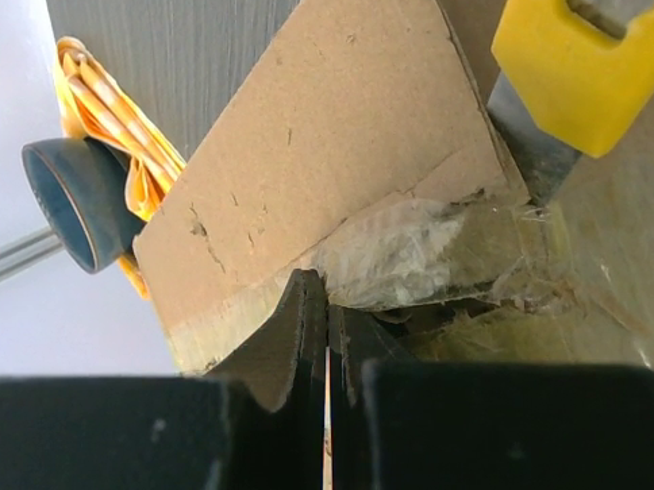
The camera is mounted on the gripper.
Can you tell how far the spot at pixel column 516, row 396 is from the camera (cm)? Answer: 3.4 centimetres
What is the range offset of the spot at pixel column 45, row 77 behind the spot at pixel column 223, row 228 (cm)? Answer: 39.2 centimetres
How far does the camera sit from the spot at pixel column 222, row 41 (cm)? Answer: 32.5 centimetres
Let me know the depth of the spot at pixel column 139, row 87. (Unit: cm) Answer: 44.2 centimetres
Depth-wise, the spot at pixel column 438, row 114 or the spot at pixel column 434, row 379: which comes first? Answer: the spot at pixel column 434, row 379
Could you tell me how far apart the spot at pixel column 434, row 379 and the spot at pixel column 516, row 396 really are (cm)? Answer: 0.5 centimetres
How far is the spot at pixel column 438, row 114 to the spot at pixel column 45, row 77 (cm)? Answer: 61.1 centimetres
